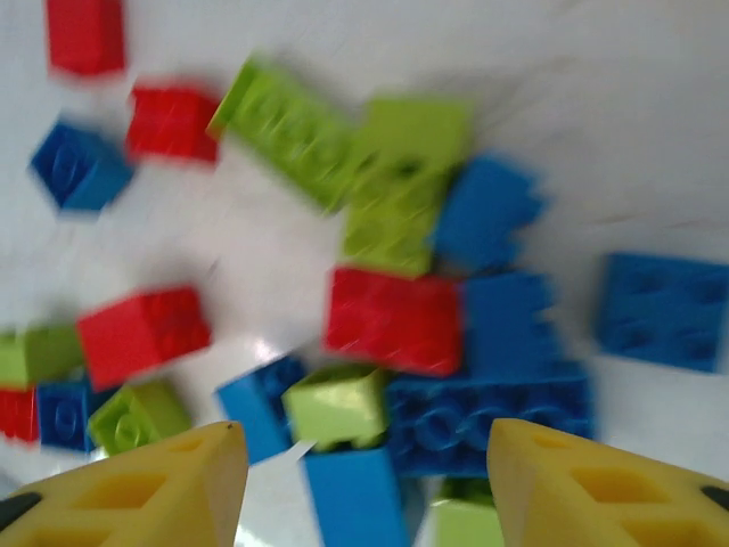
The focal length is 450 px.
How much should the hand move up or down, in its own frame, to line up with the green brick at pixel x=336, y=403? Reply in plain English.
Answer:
The gripper's vertical error to the green brick at pixel x=336, y=403, expressed in its own frame, is 1.3 in down.
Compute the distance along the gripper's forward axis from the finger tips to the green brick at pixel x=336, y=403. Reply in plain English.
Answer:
Only counting the approach direction, the green brick at pixel x=336, y=403 is forward of the fingertip plane by 1.9 in.
